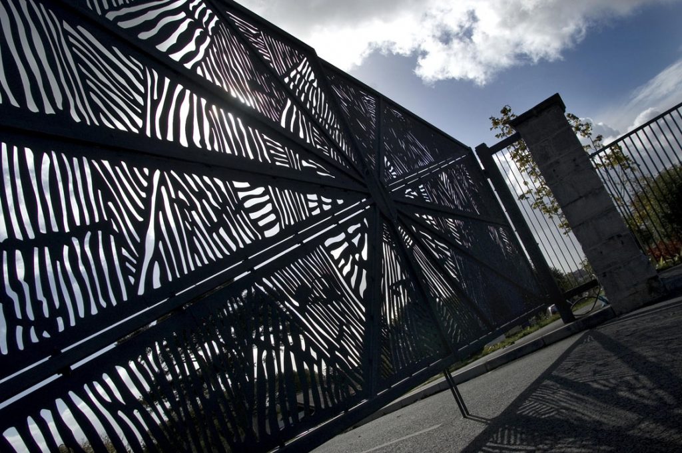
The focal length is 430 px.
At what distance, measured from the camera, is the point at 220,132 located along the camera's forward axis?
2.50 m

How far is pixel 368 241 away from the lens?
316cm

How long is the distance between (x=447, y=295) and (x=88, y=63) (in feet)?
10.2

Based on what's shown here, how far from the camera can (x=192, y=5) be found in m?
2.80

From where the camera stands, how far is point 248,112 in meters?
2.74

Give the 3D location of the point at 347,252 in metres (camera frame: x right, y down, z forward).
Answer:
(0.04, 0.18, 2.94)

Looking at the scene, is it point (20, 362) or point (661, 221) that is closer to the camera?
point (20, 362)

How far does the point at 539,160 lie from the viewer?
17.1ft

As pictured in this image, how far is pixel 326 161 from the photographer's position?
325cm

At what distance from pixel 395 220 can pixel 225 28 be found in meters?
1.94

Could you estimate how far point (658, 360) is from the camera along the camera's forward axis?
2.50 m

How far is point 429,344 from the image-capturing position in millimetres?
3223

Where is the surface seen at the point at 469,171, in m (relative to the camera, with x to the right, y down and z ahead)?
(1.83, -0.78, 6.04)

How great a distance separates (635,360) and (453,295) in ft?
4.77

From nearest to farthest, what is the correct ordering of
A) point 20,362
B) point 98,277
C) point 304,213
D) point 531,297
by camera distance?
point 20,362 < point 98,277 < point 304,213 < point 531,297

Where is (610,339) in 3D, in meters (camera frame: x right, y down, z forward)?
(2.32, 0.97, 3.66)

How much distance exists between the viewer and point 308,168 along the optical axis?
3.05 meters

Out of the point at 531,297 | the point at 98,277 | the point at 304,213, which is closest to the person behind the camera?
the point at 98,277

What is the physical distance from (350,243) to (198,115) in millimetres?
1297

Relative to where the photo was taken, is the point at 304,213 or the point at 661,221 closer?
the point at 304,213

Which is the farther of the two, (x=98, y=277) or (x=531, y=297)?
(x=531, y=297)

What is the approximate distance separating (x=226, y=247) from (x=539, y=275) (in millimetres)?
4772

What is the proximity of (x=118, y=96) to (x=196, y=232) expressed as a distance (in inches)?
30.1
